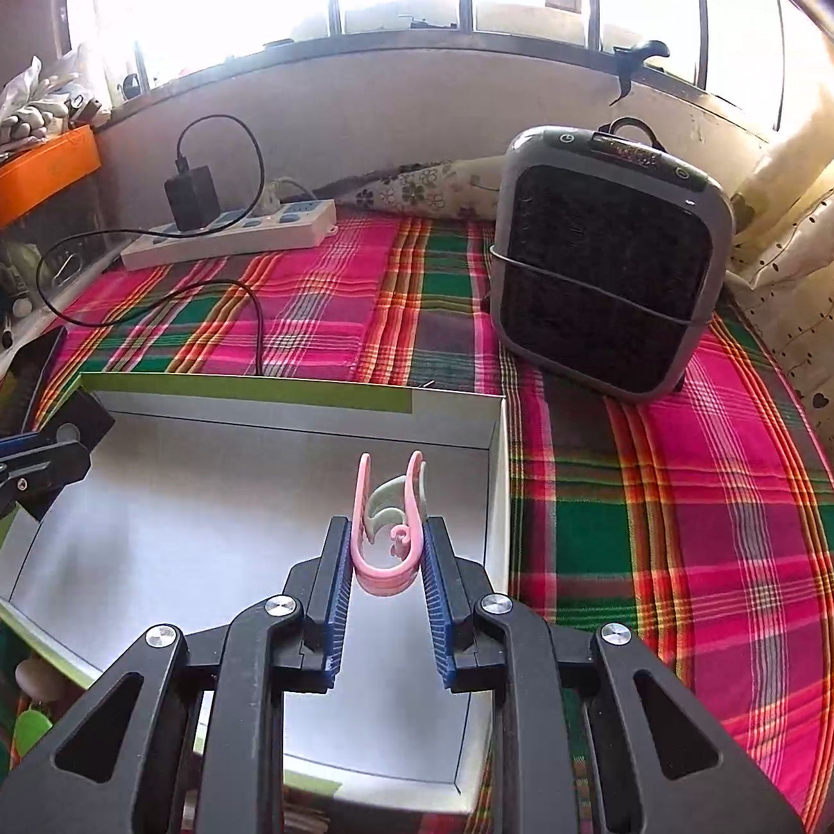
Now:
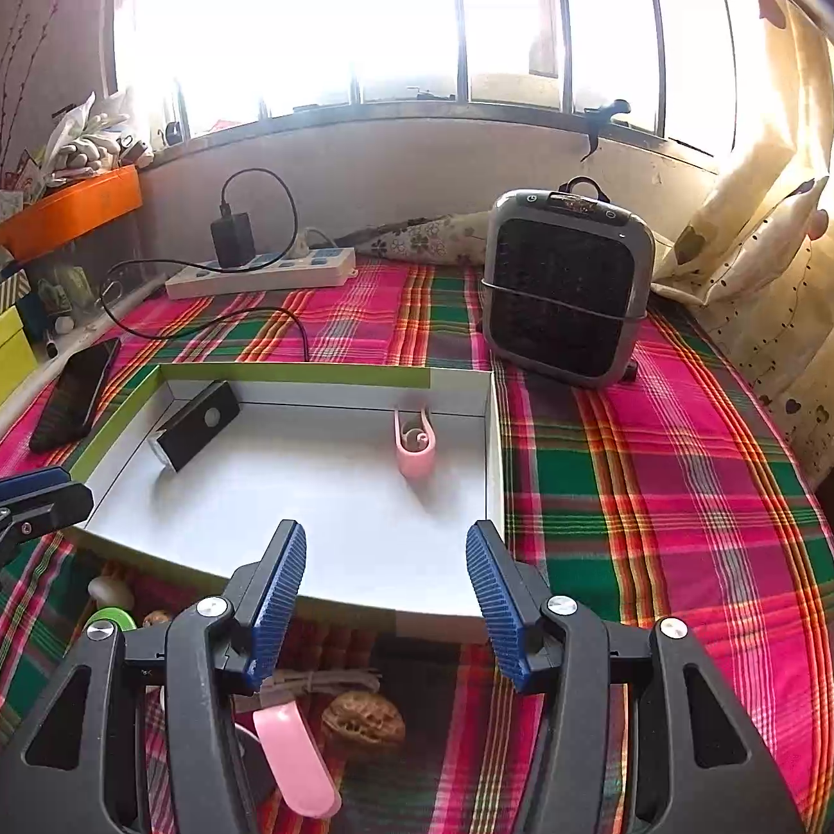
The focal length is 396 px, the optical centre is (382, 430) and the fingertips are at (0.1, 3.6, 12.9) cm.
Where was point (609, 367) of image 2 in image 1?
[660, 381]
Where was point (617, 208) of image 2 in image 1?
[687, 165]
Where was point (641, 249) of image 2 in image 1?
[719, 224]
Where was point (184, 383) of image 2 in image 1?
[112, 395]
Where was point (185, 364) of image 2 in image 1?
[115, 371]
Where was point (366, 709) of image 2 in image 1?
out of view
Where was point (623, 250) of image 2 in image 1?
[694, 224]
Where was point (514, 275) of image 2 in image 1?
[536, 244]
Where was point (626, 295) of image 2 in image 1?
[696, 288]
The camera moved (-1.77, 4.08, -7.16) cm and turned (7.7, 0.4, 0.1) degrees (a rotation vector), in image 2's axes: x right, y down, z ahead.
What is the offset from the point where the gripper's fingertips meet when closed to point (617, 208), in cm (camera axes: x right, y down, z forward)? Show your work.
In image 1: (687, 165)
Lens distortion: too large to triangulate
Estimated depth ~ 18.7 cm
Right of the camera ~ 14.8 cm
Down from the camera ~ -14.0 cm
From the fingertips = (right, down, depth) - fingertips = (14.8, -14.0, 18.7) - (0.1, 3.6, 12.9) = (14.7, -17.6, 5.8) cm
Would closing now pinch that exact spot? no
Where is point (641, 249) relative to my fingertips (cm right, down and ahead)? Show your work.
In image 1: (719, 224)
Lens distortion: too large to triangulate
Estimated depth ~ 18.4 cm
Right of the camera ~ 15.7 cm
Down from the camera ~ -11.0 cm
From the fingertips = (right, down, depth) - fingertips = (15.7, -11.0, 18.4) - (0.1, 3.6, 12.9) = (15.6, -14.6, 5.5) cm
Would closing now pinch that exact spot? no
